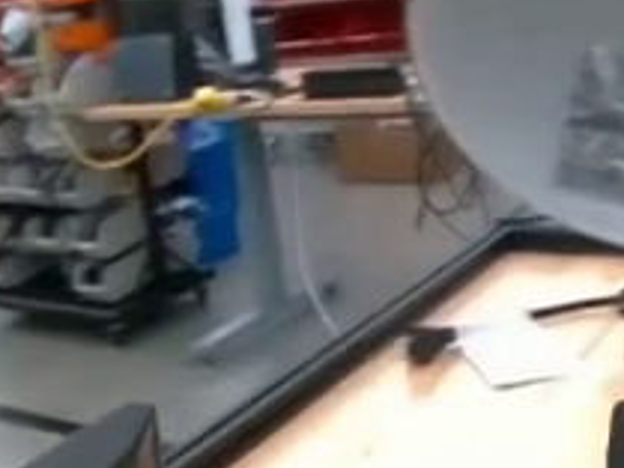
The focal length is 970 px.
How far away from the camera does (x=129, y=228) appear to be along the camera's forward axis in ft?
10.706

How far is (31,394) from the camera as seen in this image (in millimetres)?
2795

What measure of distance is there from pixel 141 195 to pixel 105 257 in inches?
9.51

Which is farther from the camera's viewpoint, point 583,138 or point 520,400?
point 520,400

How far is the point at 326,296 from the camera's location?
326.6cm

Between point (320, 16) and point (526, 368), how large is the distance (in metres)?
4.837

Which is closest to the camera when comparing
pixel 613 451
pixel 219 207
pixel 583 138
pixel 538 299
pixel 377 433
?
pixel 613 451

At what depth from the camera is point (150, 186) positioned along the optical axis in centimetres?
328.2

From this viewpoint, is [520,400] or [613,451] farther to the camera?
[520,400]

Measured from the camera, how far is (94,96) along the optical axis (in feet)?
9.537

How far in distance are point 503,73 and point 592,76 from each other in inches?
1.35

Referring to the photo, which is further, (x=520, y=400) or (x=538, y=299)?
(x=538, y=299)

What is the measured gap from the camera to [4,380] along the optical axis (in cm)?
292.0

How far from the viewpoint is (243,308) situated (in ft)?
10.877

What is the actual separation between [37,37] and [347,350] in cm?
254.2

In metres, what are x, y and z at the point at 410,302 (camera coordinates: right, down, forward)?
(0.071, 0.050, 0.696)

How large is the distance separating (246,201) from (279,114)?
59.4 cm

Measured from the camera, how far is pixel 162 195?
11.278 feet

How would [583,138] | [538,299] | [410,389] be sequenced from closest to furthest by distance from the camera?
[583,138], [410,389], [538,299]

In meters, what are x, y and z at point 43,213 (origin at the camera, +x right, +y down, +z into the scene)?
(-0.921, -0.069, 3.314)

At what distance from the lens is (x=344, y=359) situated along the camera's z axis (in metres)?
0.621

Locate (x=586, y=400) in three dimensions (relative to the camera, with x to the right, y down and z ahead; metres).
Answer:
(0.152, 0.093, 0.533)

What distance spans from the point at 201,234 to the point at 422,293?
114.25 inches
